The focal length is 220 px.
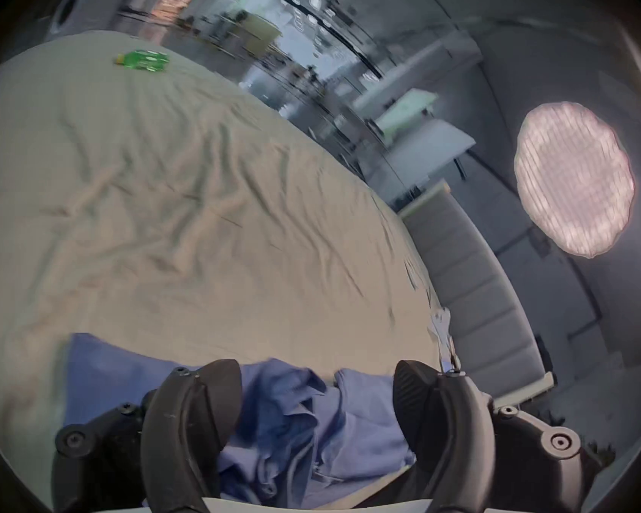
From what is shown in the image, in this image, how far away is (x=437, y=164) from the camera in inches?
98.42

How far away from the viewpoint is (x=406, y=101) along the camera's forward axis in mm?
3427

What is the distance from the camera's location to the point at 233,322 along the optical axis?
210mm

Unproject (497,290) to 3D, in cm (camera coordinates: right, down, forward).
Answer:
(76.6, 13.7, 72.5)

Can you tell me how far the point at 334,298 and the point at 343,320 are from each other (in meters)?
0.041

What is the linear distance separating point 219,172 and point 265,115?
500 mm

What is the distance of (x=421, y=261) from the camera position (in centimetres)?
107.1

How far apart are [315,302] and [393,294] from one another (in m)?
0.325

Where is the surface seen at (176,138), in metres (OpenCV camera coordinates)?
(-0.241, -0.203, 0.277)

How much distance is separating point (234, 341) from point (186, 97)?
54.8cm

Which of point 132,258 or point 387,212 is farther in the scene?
point 387,212

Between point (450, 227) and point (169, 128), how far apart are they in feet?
3.978

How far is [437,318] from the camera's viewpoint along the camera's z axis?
73.9 cm

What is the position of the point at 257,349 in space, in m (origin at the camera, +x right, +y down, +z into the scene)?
(-0.069, 0.100, 0.213)

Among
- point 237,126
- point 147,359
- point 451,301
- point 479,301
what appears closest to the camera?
point 147,359

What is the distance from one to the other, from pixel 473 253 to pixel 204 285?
3.566 ft

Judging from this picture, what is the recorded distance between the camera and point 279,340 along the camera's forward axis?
0.241 m

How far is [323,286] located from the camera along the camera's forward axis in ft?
1.192

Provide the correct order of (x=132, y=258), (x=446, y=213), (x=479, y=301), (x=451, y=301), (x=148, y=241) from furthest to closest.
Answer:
(x=446, y=213) → (x=451, y=301) → (x=479, y=301) → (x=148, y=241) → (x=132, y=258)

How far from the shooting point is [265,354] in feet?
0.710

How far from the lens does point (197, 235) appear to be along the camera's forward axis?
0.756 ft

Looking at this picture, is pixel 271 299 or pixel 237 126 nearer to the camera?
pixel 271 299

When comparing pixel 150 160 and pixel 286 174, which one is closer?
pixel 150 160
